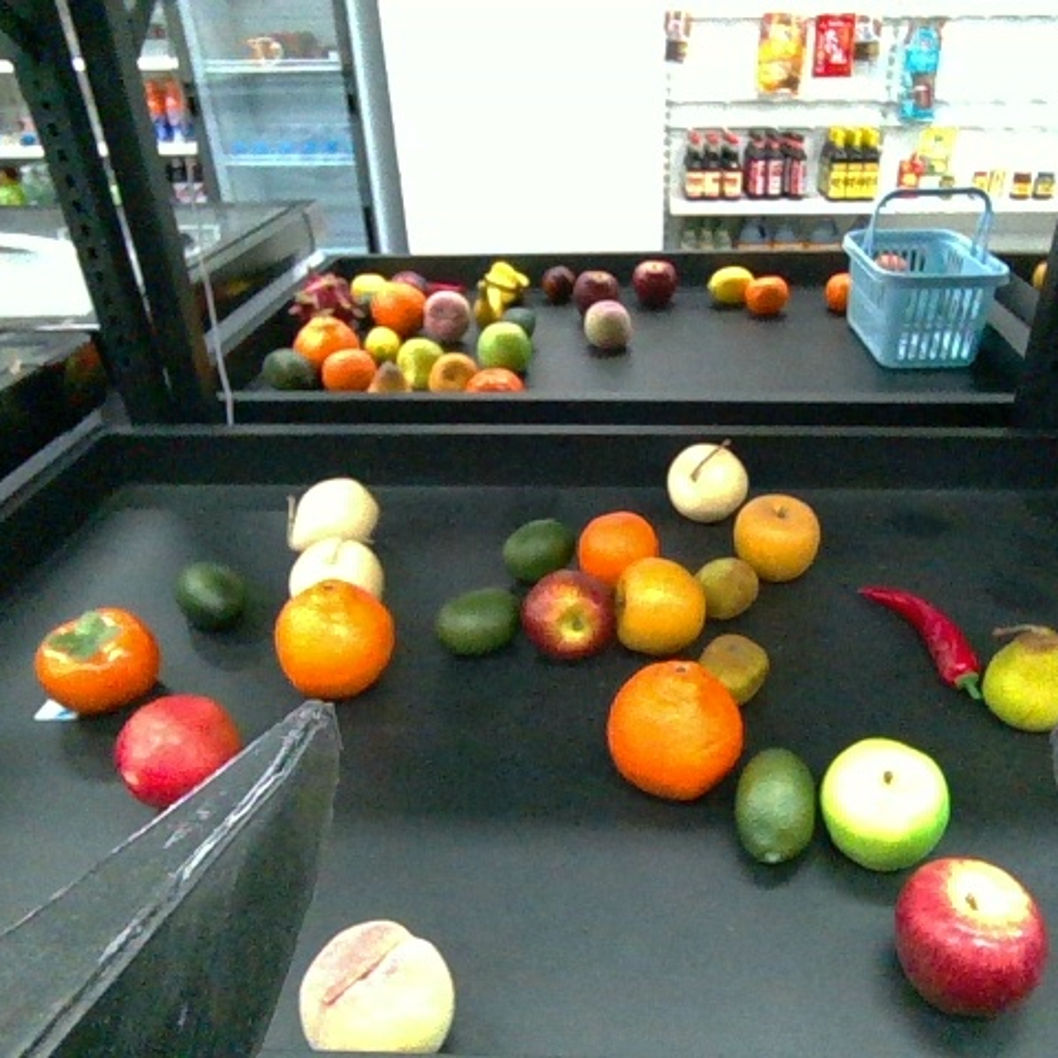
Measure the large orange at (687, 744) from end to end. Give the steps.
Real span ≈ 9.7 cm
Edge pixels: (625, 683), (722, 779)
Apparent span = √((722 - 625)² + (779 - 683)²) = 136 px
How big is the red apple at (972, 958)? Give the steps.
Real span ≈ 8.4 cm
Edge pixels: (972, 858), (972, 1015)
Apparent span = 1015 - 858 = 157 px
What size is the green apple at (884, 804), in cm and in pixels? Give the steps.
Real span ≈ 8.6 cm
Edge pixels: (884, 739), (884, 869)
Apparent span = 869 - 739 = 130 px
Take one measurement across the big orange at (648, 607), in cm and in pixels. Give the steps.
Real span ≈ 7.7 cm
Edge pixels: (616, 607), (704, 607)
Apparent span = 704 - 616 = 88 px
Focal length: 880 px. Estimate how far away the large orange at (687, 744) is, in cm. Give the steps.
Distance from the camera = focal length × real span / apparent span = 880 × 9.7 / 136 = 62.8 cm
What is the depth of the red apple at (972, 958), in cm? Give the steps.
Distance from the camera = focal length × real span / apparent span = 880 × 8.4 / 157 = 47.1 cm
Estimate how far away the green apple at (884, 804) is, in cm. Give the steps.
Distance from the camera = focal length × real span / apparent span = 880 × 8.6 / 130 = 58.2 cm
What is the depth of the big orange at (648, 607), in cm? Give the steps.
Distance from the camera = focal length × real span / apparent span = 880 × 7.7 / 88 = 77.0 cm
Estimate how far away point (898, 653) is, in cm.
78.3
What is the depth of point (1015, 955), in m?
0.48
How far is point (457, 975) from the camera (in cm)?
53.2
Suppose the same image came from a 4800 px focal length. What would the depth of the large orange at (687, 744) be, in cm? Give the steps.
Distance from the camera = focal length × real span / apparent span = 4800 × 9.7 / 136 = 342.4 cm
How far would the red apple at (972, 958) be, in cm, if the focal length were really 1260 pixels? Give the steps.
Distance from the camera = focal length × real span / apparent span = 1260 × 8.4 / 157 = 67.4 cm
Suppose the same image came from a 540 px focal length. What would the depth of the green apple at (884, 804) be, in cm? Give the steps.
Distance from the camera = focal length × real span / apparent span = 540 × 8.6 / 130 = 35.7 cm
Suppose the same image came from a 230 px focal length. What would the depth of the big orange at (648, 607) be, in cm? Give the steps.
Distance from the camera = focal length × real span / apparent span = 230 × 7.7 / 88 = 20.1 cm
